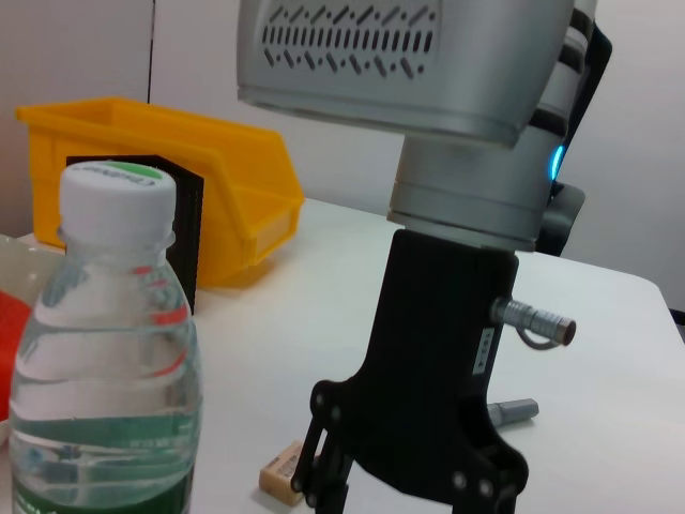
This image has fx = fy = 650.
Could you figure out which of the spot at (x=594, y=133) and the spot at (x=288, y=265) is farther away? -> spot at (x=594, y=133)
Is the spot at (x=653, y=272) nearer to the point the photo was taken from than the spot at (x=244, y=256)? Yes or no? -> No.
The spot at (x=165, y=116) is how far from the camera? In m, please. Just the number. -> 0.641
